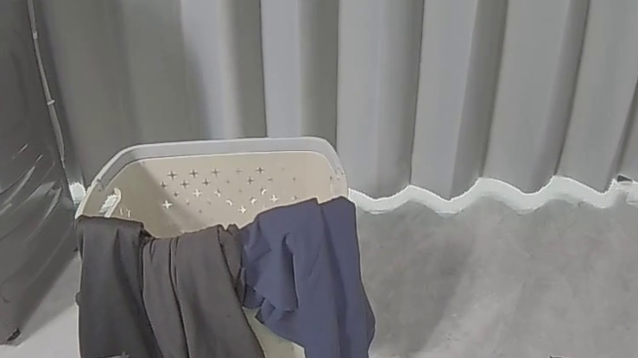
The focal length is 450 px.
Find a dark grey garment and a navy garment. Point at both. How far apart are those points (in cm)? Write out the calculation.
Dark grey garment: at (191, 274), depth ≈ 53.2 cm
Navy garment: at (300, 251), depth ≈ 53.3 cm
Offset in the image plane ≈ 14.0 cm
Depth offset = 53.3 − 53.2 = 0.1 cm
Straight-line distance = √(offset in the image plane² + depth offset²) = √(14.0² + 0.1²) = 14.0 cm
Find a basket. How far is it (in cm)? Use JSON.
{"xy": [219, 182], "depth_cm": 79.1}
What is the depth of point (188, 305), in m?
0.534
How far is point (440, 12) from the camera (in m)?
1.011
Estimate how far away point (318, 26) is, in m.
1.012
